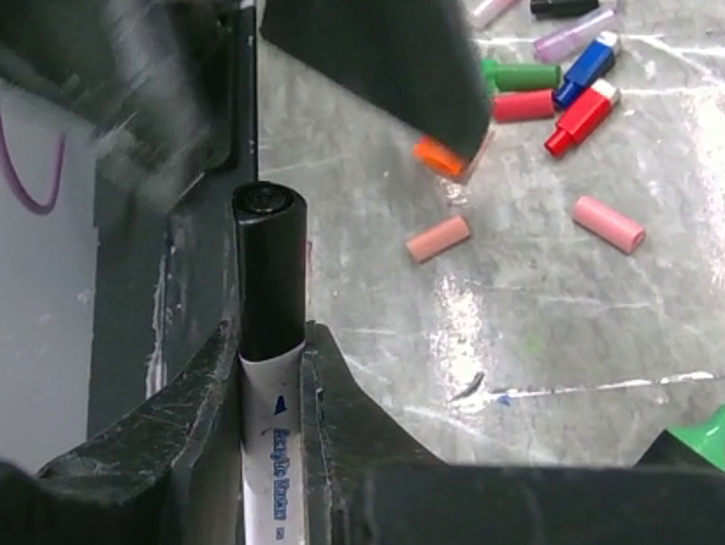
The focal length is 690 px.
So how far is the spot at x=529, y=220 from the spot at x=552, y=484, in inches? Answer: 12.4in
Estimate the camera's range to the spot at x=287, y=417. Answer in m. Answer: 0.140m
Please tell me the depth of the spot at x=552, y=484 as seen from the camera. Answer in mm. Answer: 35mm
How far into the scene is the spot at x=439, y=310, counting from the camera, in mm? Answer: 345mm
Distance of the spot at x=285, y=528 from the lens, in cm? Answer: 16.0cm
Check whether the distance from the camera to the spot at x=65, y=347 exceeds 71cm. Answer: No
